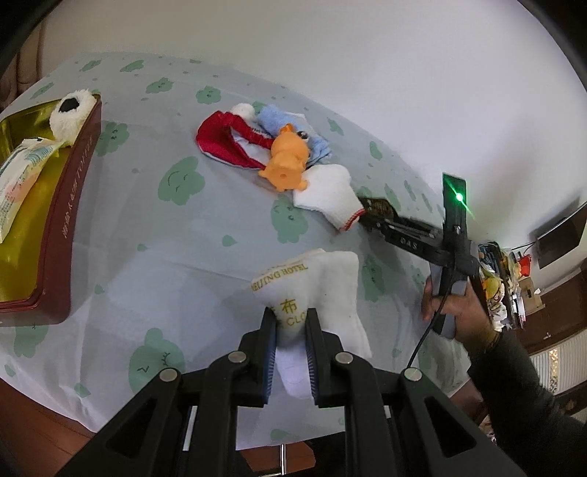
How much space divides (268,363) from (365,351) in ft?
0.238

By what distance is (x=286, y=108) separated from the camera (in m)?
0.378

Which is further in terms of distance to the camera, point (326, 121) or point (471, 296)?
point (326, 121)

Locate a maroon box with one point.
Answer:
(70, 198)

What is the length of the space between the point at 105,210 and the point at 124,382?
0.477 ft

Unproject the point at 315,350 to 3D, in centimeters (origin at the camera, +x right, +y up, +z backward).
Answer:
(1.0, -3.7, -7.9)

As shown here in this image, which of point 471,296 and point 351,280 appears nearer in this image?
point 351,280

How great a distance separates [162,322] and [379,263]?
0.892 ft

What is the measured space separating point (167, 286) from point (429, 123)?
0.686 metres

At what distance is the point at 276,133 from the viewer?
0.894ft

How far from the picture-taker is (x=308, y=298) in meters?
0.112

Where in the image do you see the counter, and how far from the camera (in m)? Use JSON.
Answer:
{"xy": [154, 235], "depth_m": 0.167}

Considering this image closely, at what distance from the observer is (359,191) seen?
0.360 meters

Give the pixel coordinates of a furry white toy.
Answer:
(72, 112)

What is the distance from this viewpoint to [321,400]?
0.060 meters

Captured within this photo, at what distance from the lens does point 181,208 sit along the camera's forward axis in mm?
190

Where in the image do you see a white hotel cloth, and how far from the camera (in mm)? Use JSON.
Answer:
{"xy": [316, 286], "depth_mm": 114}

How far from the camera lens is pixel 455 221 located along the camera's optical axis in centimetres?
22.9

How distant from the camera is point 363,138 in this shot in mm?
486

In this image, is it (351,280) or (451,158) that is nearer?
(351,280)

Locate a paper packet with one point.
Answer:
[22, 176]

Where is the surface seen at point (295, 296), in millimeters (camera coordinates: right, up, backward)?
(3, -22, -111)
